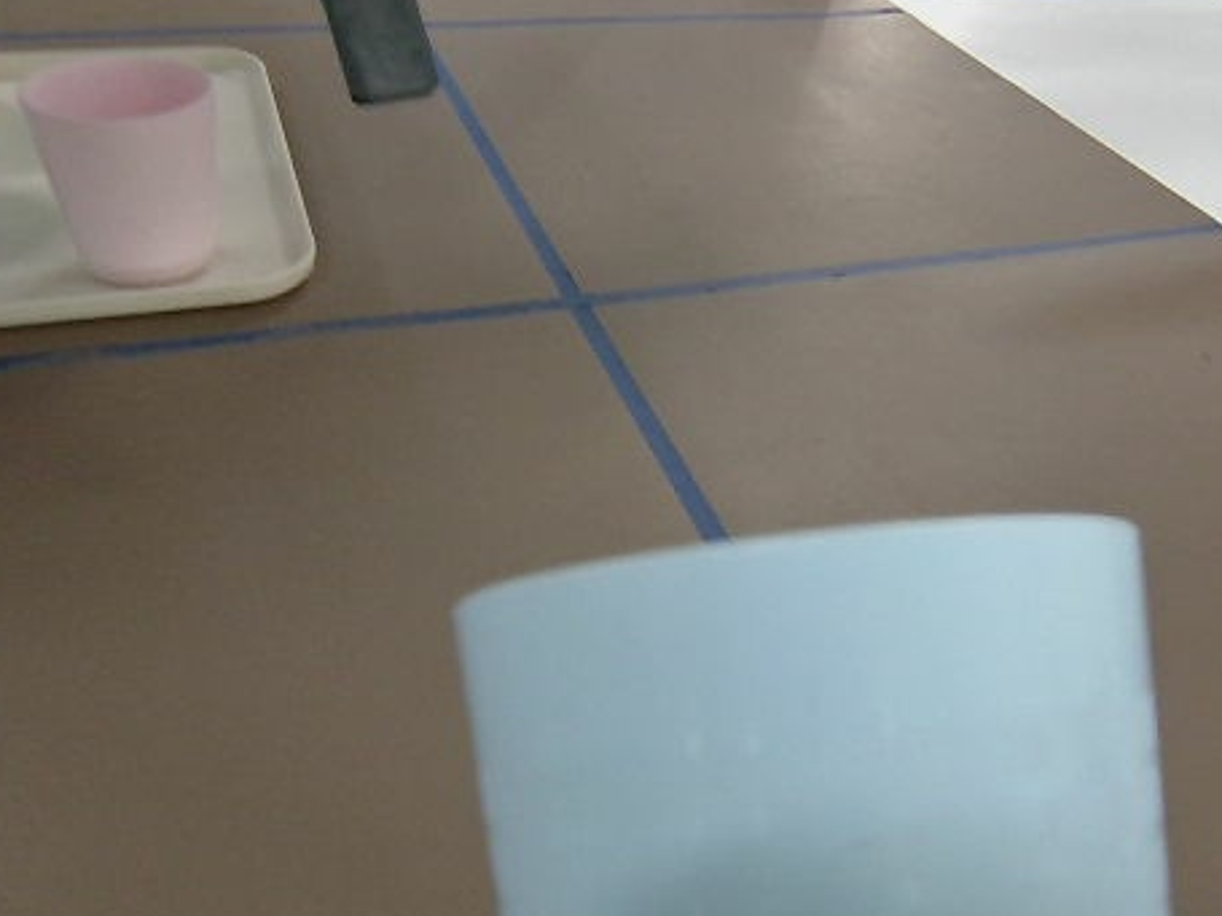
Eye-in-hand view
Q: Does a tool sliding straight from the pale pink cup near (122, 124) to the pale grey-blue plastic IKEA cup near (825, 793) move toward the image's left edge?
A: no
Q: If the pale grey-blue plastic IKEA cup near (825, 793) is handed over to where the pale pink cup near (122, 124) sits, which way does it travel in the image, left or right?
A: left
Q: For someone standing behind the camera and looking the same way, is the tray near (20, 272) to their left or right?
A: left
